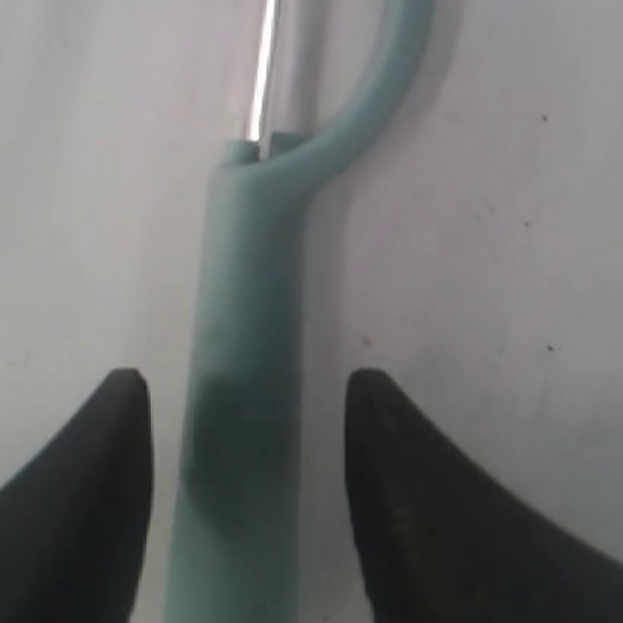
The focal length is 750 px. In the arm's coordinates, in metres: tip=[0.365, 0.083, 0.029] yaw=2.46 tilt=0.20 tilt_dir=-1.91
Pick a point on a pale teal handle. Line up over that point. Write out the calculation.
Pale teal handle: at (233, 559)
Spot straight below the gripper: (239, 425)
Offset right in the image ≈ -0.001 m
Offset up in the image ≈ -0.024 m
Image right, in the arm's axes = (cos(yaw), sin(yaw)) = (cos(2.46), sin(2.46)) = (-0.777, 0.630)
Image up, in the arm's axes = (-sin(yaw), cos(yaw)) = (-0.630, -0.777)
Move = offset right × image right + offset up × image up = -0.001 × (-0.777, 0.630) + (-0.024) × (-0.630, -0.777) = (0.016, 0.018) m
Goal = tip + move = (0.365, 0.083) + (0.016, 0.018) = (0.381, 0.101) m
Distance to move = √(0.016² + 0.018²) = 0.024 m
Lined up to begin with (within 0.02 m)? 0.024 ≥ 0.02, so no
